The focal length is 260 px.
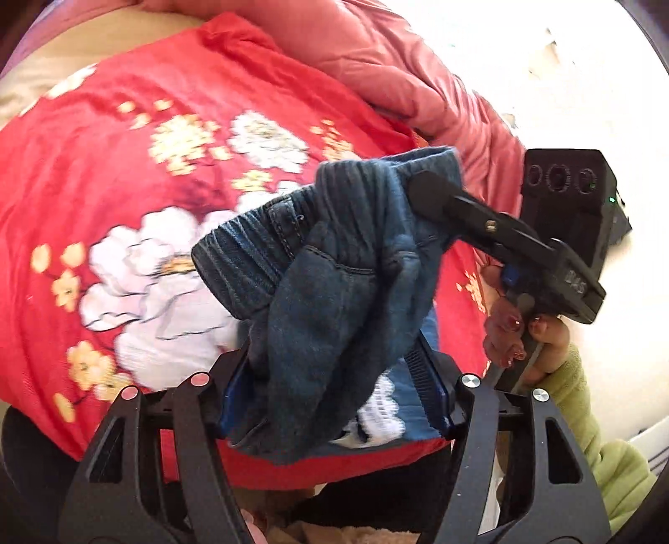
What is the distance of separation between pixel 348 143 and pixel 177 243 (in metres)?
0.363

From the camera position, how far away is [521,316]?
0.452 feet

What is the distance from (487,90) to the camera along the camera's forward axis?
89.50 inches

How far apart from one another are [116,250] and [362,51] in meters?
0.599

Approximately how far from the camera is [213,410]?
65 millimetres

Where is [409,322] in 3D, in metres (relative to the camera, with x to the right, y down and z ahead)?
(0.030, 0.022, 0.098)

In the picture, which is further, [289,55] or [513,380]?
[289,55]

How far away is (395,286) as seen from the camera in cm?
9.1

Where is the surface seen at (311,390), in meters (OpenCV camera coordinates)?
(-0.009, 0.050, 0.096)

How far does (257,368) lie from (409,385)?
0.186 meters

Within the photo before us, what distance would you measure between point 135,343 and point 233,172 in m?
0.186

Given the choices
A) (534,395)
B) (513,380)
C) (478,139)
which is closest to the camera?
(534,395)

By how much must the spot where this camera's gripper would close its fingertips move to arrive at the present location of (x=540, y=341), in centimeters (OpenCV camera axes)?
(14.7, 1.8, 0.3)

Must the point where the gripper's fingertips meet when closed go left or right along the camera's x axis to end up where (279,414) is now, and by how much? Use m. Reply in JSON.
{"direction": "left", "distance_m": 0.023}

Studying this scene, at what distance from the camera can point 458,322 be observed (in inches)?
15.33

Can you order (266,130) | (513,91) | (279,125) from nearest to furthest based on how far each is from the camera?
(266,130), (279,125), (513,91)

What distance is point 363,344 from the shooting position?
0.324 feet

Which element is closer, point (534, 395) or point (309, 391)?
point (534, 395)

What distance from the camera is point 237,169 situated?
239 millimetres

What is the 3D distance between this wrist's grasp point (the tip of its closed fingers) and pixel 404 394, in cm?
14.4

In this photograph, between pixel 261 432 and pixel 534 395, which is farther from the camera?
pixel 261 432

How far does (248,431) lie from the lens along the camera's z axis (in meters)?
0.098

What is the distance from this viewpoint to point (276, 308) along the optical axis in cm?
9.6

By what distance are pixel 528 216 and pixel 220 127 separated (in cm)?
32.3

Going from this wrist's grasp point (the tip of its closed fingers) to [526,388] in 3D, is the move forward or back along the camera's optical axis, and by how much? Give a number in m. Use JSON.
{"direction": "forward", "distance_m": 0.022}

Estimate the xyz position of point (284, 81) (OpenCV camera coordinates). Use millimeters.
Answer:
(-91, -348, 386)

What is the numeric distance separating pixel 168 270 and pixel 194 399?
4.62 inches
